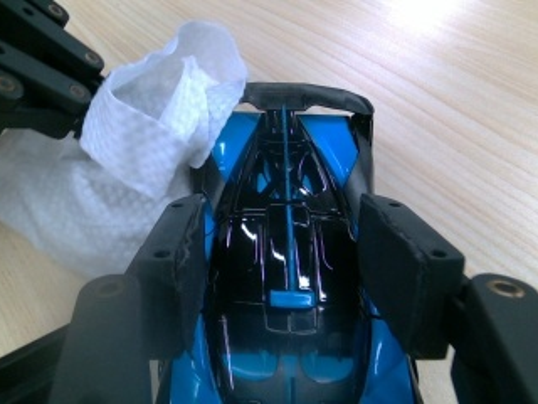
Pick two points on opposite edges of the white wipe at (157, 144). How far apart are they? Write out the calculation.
Physical size: about 10.4 cm
Edge pixels: (16, 230), (241, 95)
Size in pixels = sqrt((241 - 16)^2 + (230 - 95)^2) = 262 px
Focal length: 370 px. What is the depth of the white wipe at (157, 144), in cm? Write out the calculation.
Distance from the camera = focal length * physical size / size in pixels = 370 * 10.4 / 262 = 14.7 cm
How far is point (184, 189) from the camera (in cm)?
12.5
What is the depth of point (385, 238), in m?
0.08
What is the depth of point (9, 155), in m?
0.16
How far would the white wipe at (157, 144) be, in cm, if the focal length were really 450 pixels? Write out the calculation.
Distance from the camera = focal length * physical size / size in pixels = 450 * 10.4 / 262 = 17.9 cm
